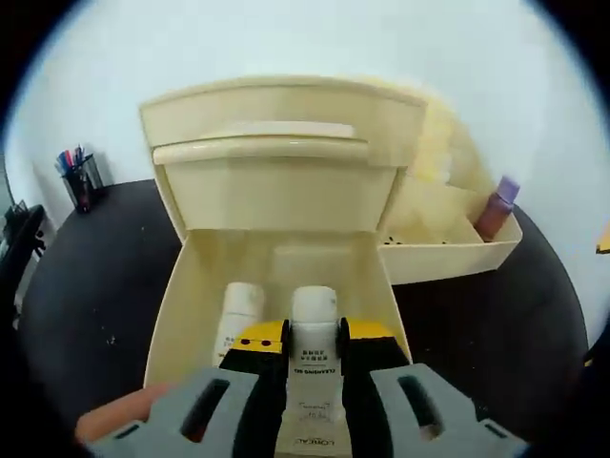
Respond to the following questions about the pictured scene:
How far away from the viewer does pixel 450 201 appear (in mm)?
182

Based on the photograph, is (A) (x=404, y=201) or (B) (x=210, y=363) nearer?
(B) (x=210, y=363)

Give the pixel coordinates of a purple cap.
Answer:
(508,189)

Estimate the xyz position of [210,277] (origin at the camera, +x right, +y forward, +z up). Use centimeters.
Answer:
(-6.9, 12.7, -3.4)

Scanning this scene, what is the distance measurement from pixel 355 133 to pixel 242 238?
0.09 meters

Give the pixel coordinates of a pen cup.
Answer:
[81,186]

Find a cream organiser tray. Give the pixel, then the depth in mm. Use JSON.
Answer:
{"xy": [448, 253], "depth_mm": 140}

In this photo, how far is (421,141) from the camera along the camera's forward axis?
0.605ft

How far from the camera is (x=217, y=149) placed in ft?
0.26

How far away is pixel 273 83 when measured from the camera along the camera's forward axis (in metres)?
0.06

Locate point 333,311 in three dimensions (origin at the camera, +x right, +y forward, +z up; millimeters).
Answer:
(12, 99, -43)

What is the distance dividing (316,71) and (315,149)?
21.7cm

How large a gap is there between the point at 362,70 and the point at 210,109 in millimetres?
247

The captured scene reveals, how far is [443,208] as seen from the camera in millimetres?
187

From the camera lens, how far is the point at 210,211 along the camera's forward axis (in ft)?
0.34

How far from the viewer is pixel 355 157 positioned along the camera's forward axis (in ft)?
0.28

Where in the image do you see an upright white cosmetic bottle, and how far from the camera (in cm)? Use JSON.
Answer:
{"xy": [315, 315], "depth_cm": 9.6}

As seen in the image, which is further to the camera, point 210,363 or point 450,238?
point 450,238

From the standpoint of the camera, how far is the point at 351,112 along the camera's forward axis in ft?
0.24

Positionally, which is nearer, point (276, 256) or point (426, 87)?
point (276, 256)

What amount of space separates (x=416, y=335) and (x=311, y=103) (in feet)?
0.56

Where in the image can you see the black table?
(86,286)
